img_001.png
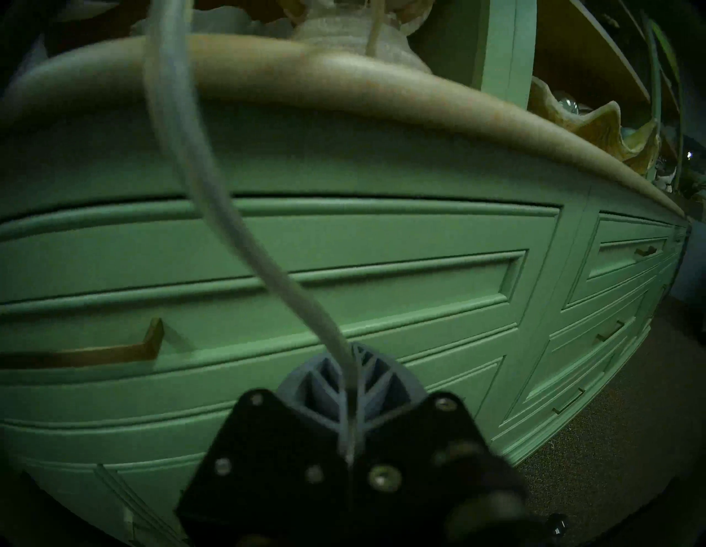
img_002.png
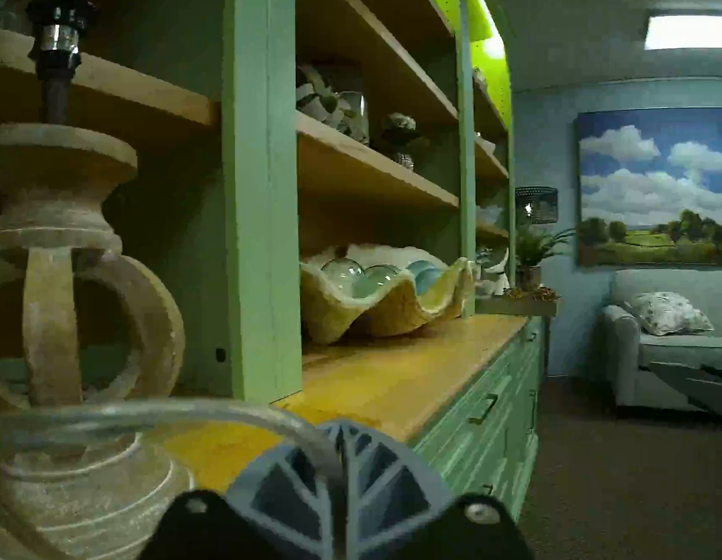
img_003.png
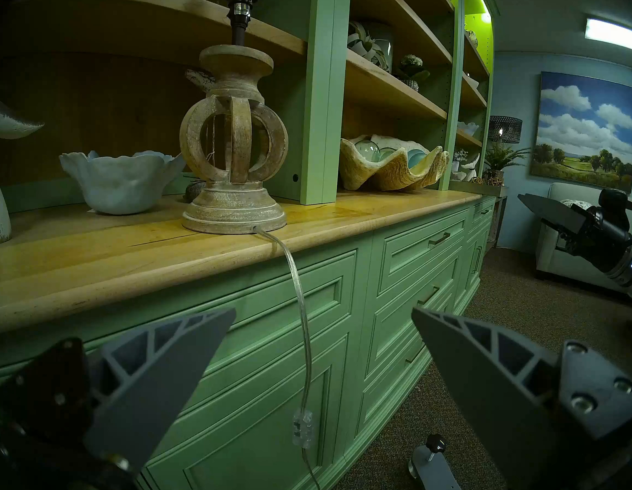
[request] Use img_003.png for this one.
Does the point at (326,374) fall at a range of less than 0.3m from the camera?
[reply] no
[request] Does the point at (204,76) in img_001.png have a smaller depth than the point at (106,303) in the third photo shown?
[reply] yes
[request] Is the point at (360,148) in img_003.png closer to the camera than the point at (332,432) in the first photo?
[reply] no
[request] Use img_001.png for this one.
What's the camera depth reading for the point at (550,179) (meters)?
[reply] 0.200m
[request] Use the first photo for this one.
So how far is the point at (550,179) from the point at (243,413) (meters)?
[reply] 0.260m
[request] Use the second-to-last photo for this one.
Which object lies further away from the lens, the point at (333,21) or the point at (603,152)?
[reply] the point at (603,152)
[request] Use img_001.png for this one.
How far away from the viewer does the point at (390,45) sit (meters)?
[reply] 0.137m
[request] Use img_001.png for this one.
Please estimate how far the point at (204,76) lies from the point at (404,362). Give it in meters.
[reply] 0.220m
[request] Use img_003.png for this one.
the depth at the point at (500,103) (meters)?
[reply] 2.677m
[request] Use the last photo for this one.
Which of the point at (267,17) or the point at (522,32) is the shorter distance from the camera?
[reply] the point at (267,17)
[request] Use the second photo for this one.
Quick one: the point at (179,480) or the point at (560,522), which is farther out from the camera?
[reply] the point at (560,522)
